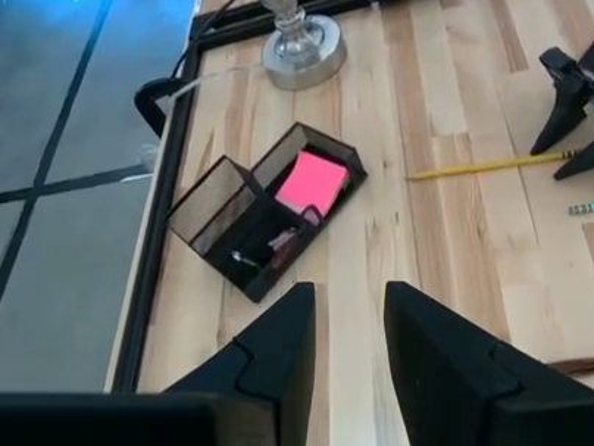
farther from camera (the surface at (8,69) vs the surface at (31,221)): the surface at (8,69)
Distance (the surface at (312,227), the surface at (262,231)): 5.9 centimeters
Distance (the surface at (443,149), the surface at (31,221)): 195.5 centimeters
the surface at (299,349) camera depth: 7.3 centimeters
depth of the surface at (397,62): 67.1 centimeters
